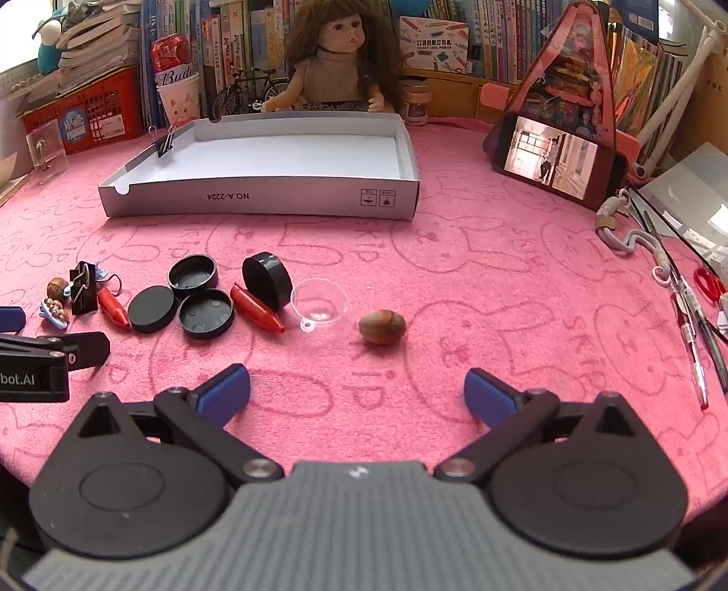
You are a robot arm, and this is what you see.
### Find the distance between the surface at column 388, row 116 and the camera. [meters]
0.41 meters

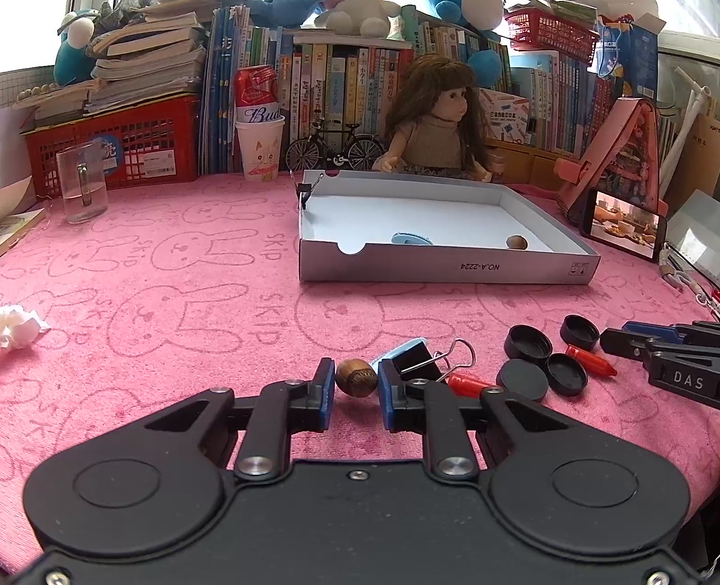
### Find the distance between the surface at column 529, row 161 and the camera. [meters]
0.59 meters

